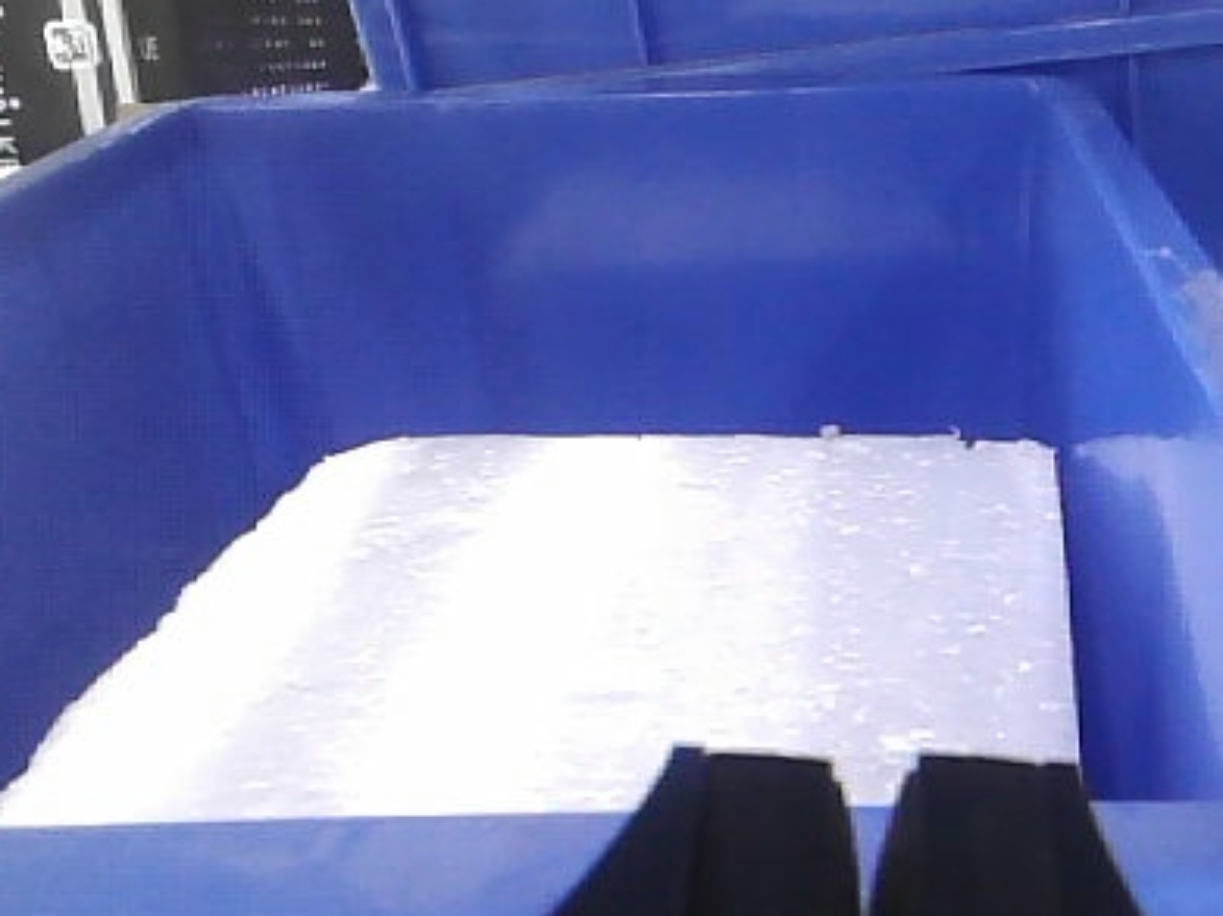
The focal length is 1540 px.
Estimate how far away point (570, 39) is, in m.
0.597
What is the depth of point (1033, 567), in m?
0.421
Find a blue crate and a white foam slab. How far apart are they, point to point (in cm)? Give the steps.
Blue crate: at (229, 292), depth ≈ 57.7 cm
White foam slab: at (473, 623), depth ≈ 40.6 cm
Offset in the image plane ≈ 17.1 cm
Depth offset = 57.7 - 40.6 = 17.1 cm
Straight-line distance = sqrt(offset in the image plane^2 + depth offset^2) = sqrt(17.1^2 + 17.1^2) = 24.2 cm
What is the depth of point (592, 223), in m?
0.594
